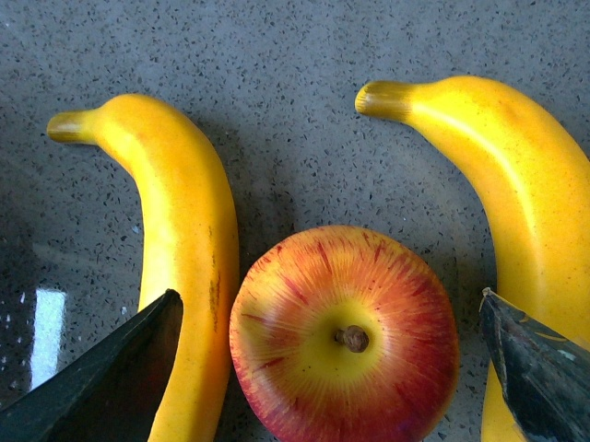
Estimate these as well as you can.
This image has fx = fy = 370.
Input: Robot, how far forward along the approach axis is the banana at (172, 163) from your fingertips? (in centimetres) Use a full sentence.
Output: Along the gripper's pointing direction, the banana at (172, 163) lies ahead of the fingertips by 6.3 centimetres.
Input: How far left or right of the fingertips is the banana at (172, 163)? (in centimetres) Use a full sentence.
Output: The lateral shift required before the jaws line up with the banana at (172, 163) is 5.7 centimetres left.
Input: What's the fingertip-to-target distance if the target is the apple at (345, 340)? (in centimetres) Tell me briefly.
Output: The apple at (345, 340) lies roughly 1.3 centimetres from the fingertips.
